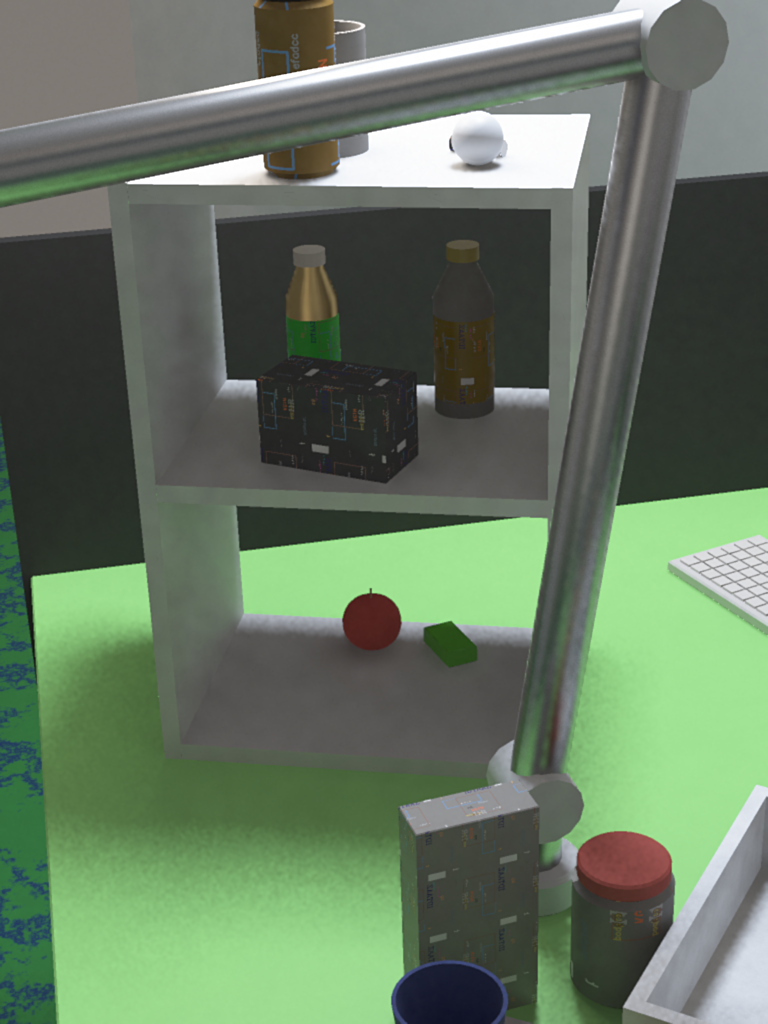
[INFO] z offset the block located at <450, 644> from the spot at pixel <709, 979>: 41 cm.
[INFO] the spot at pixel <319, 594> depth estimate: 191 cm.
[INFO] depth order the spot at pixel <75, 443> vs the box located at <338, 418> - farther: The spot at pixel <75, 443>.
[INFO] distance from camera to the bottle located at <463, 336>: 158 cm.
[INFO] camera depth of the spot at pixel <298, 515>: 201 cm.
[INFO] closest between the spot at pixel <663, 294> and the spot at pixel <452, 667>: The spot at pixel <452, 667>.
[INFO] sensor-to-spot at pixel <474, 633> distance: 179 cm.
